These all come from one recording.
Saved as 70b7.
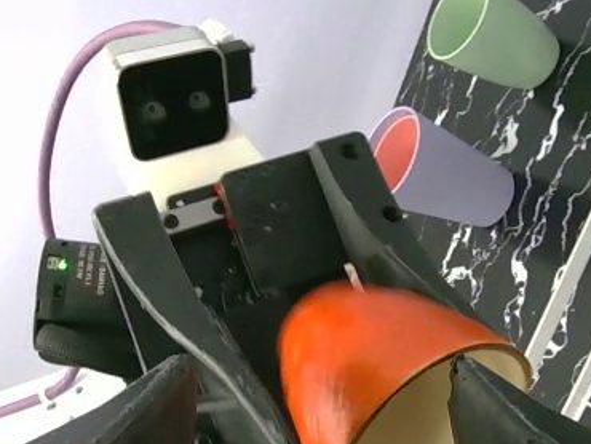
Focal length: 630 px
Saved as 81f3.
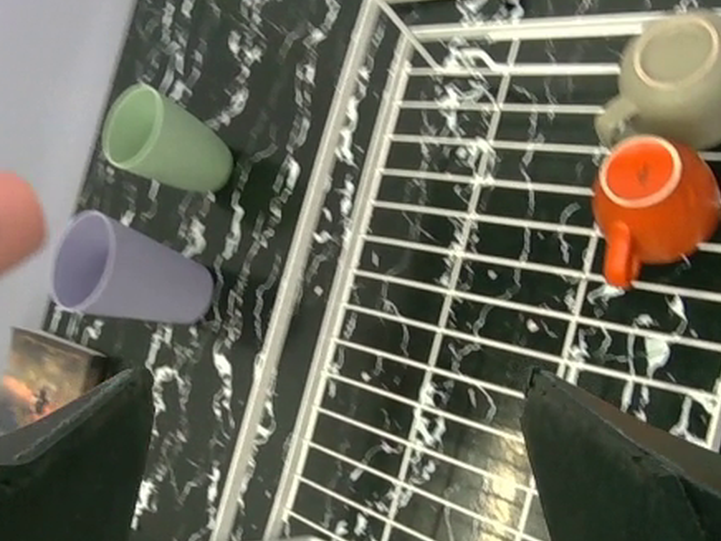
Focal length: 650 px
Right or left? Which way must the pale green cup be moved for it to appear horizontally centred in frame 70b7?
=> left
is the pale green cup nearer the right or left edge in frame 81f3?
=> left
